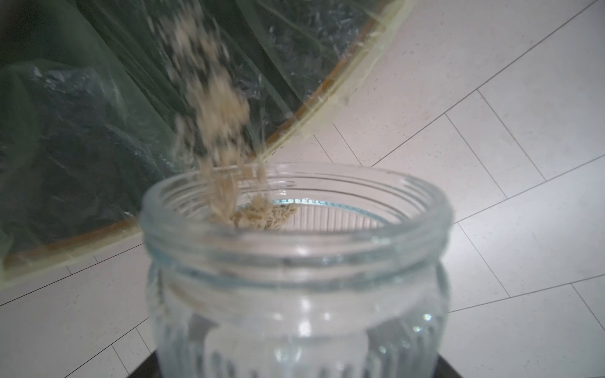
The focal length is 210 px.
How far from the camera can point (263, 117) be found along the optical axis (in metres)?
0.149

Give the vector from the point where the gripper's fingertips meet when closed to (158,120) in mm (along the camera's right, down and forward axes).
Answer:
(-87, -98, 40)

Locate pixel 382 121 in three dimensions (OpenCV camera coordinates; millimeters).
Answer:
(137, -112, 328)

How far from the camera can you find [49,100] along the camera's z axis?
0.106m

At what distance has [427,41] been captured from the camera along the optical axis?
272mm

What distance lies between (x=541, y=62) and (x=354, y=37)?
275 mm

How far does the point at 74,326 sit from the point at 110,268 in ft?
0.287

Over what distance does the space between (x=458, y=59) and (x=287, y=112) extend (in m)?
0.266

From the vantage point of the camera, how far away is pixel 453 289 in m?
0.346

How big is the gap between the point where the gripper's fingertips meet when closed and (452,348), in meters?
0.436

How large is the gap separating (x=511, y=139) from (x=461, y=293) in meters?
0.224

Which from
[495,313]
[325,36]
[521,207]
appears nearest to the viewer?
[325,36]

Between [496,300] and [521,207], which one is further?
[496,300]

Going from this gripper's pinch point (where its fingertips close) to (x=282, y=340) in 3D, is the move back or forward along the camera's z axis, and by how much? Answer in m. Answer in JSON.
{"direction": "back", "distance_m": 0.019}

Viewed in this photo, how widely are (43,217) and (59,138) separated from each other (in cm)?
3.8

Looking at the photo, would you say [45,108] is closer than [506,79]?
Yes

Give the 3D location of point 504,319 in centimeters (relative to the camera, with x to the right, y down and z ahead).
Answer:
(32.4, 17.2, 32.5)

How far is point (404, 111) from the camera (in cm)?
31.0

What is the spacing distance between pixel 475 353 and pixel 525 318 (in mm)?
96

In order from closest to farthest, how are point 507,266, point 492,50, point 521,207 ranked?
point 492,50 → point 521,207 → point 507,266

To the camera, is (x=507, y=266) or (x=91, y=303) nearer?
(x=507, y=266)

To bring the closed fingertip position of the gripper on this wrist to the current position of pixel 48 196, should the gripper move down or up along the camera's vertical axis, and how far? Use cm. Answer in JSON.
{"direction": "up", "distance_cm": 5.3}

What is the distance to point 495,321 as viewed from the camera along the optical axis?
33.1 cm

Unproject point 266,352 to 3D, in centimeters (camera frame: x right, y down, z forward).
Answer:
(-1.0, 5.1, 7.7)

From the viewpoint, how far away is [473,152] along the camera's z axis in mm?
288

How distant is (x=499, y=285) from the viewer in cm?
31.8

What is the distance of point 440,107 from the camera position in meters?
0.290
